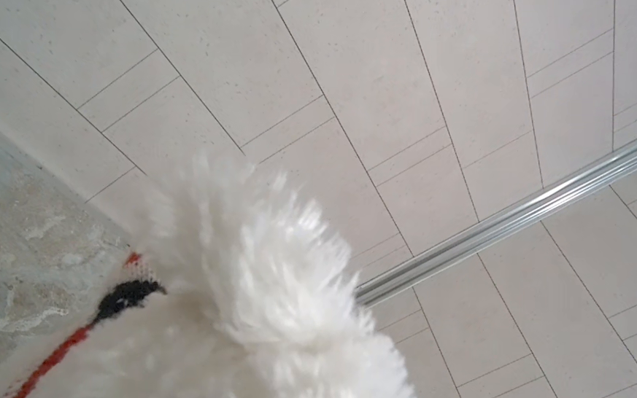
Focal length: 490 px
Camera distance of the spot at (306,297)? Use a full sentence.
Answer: The spot at (306,297) has a depth from the camera of 0.086 m.
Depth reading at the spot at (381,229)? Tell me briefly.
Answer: The depth of the spot at (381,229) is 0.853 m.
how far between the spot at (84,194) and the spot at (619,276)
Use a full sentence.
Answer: The vector from the spot at (84,194) to the spot at (619,276) has a length of 0.806 m.
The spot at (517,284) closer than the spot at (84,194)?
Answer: No.
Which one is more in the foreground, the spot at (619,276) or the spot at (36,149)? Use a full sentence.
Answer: Comparing the spot at (619,276) with the spot at (36,149), the nearer to the camera is the spot at (36,149).
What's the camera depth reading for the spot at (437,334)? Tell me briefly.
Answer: The depth at the spot at (437,334) is 0.843 m.
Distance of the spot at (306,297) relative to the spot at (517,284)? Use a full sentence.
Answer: From the spot at (517,284) to the spot at (306,297) it is 0.830 m.
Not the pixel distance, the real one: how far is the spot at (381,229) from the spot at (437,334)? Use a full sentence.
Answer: The Euclidean distance from the spot at (381,229) to the spot at (437,334) measures 0.200 m.
